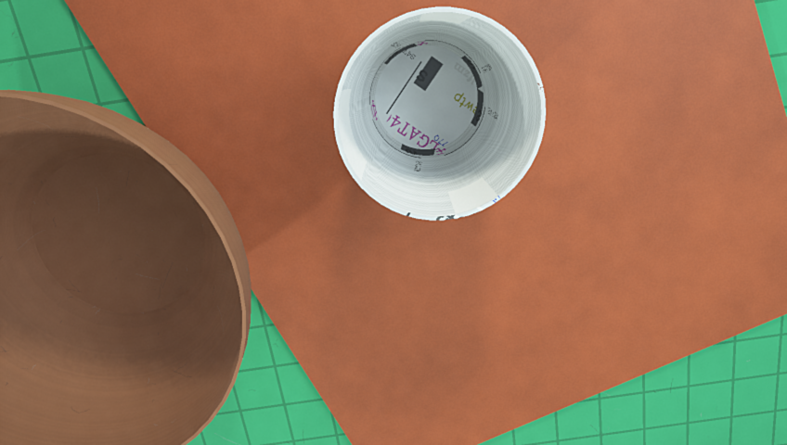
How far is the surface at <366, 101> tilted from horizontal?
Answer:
75 deg
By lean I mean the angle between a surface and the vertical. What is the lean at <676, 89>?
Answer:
90 deg
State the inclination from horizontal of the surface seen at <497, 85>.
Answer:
76 deg
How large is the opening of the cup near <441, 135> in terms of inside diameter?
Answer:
3 inches
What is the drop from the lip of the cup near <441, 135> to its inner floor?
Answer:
3 inches
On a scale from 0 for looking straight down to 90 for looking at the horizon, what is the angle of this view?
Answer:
19 deg
